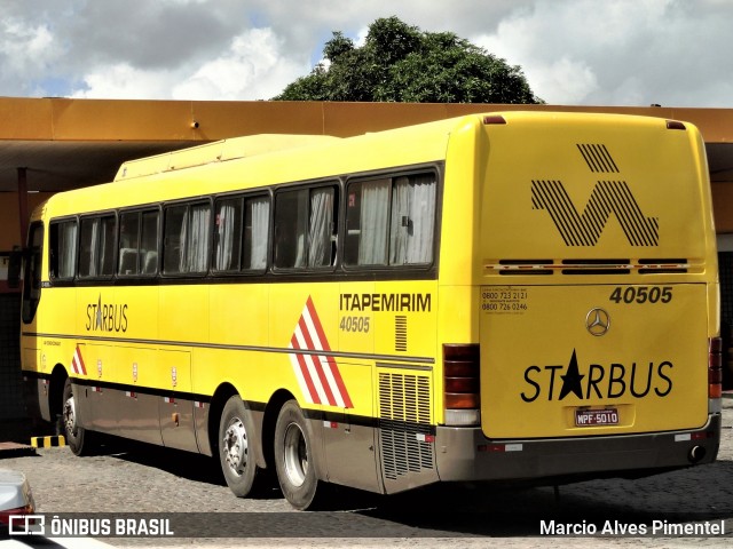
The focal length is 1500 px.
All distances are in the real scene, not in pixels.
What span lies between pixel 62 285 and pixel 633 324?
33.0 feet

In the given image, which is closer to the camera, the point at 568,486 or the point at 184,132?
the point at 568,486

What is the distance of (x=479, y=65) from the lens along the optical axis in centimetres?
5534

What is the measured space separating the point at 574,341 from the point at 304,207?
3.16 metres

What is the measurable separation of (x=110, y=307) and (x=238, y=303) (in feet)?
12.4

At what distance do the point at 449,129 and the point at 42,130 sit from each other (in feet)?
40.2

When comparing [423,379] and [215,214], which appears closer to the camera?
[423,379]

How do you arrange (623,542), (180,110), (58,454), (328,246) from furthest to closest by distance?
(180,110) > (58,454) > (328,246) > (623,542)

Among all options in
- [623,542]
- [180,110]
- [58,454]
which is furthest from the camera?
[180,110]

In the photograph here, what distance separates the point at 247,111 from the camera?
949 inches

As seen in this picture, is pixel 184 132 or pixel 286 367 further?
pixel 184 132

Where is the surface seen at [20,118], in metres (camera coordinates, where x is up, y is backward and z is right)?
(2.31, -22.28, -5.13)

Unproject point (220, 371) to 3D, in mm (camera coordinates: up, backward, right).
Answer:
(-972, -15117, -1467)

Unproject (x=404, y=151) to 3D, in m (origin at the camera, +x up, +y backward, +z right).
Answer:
(0.99, -12.05, 0.31)

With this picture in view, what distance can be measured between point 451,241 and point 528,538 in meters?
2.31

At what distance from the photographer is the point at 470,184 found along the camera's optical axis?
1132 centimetres

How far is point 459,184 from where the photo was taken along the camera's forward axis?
37.2 feet

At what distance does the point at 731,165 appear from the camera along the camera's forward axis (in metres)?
31.5

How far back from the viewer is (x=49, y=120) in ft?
74.0

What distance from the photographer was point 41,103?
22453 millimetres

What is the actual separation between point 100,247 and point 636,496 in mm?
7768

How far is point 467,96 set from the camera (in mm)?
53844

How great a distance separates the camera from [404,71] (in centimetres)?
5594
